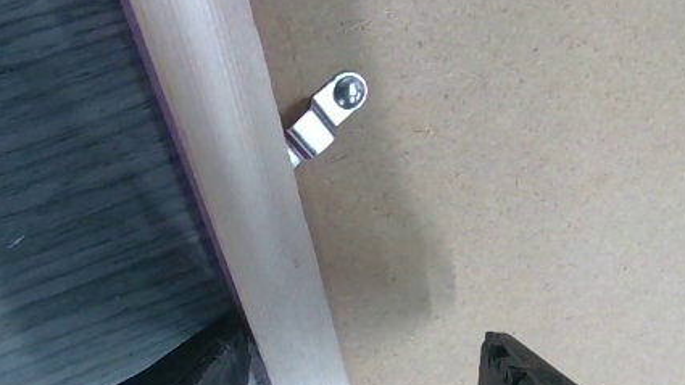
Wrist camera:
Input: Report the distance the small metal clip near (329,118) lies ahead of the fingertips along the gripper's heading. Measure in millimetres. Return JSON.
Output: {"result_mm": 19}
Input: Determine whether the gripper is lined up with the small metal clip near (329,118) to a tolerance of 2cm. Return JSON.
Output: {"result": false}
